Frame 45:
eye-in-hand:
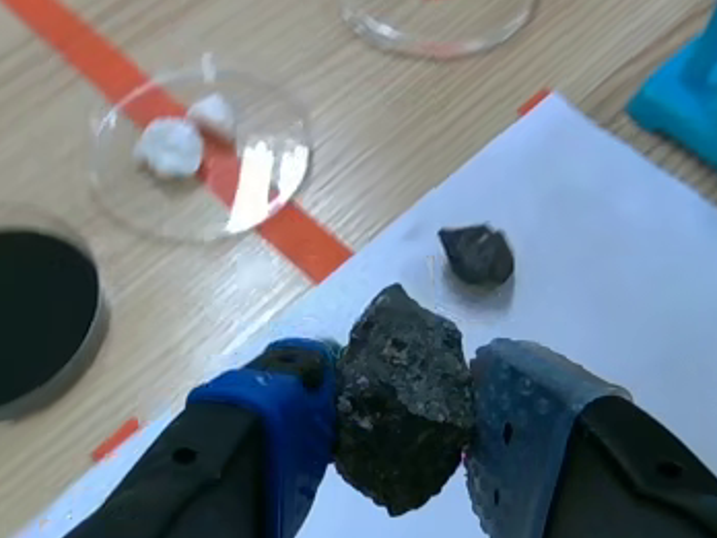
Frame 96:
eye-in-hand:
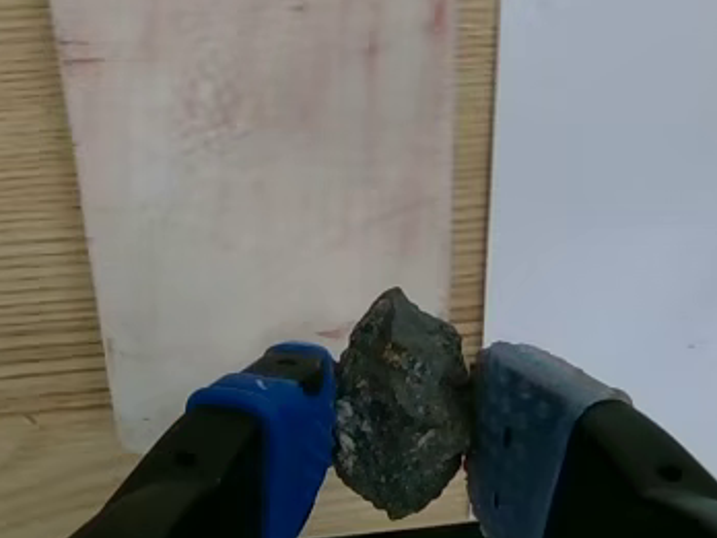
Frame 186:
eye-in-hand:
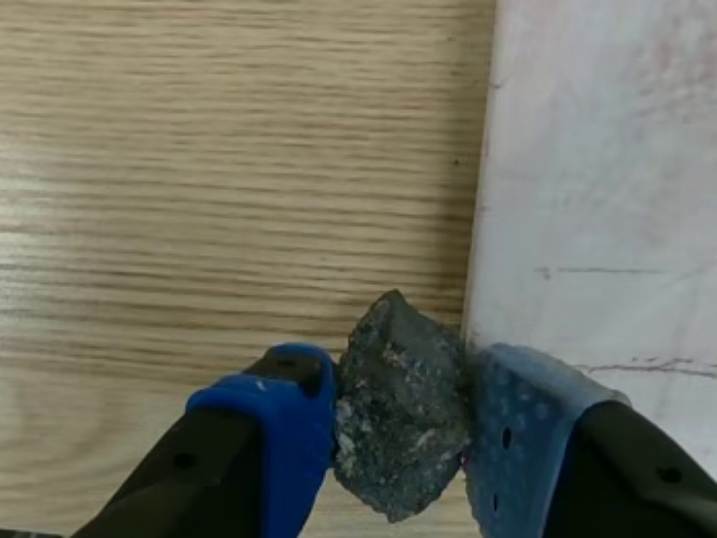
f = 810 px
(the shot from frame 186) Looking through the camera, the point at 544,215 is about ten centimetres away.
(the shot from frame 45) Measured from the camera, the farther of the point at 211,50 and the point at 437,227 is the point at 211,50.
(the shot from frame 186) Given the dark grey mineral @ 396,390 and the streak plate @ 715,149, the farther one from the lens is the dark grey mineral.
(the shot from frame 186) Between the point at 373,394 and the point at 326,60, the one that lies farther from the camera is the point at 373,394.
